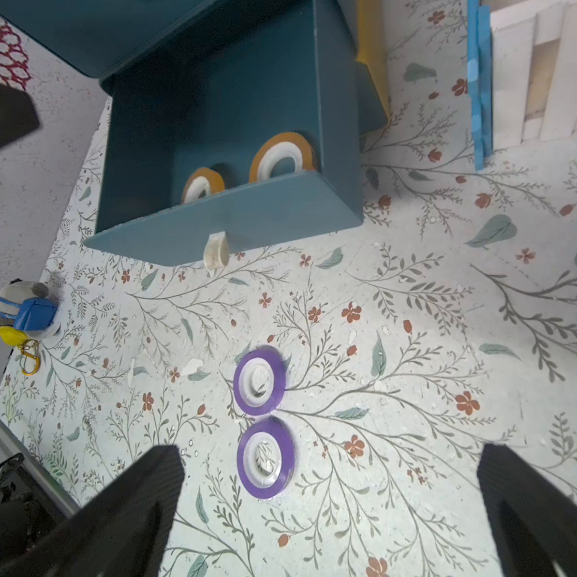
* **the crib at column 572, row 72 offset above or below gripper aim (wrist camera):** up by 104 millimeters
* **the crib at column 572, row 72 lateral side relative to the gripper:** right
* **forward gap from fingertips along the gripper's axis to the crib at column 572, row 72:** 150 millimeters
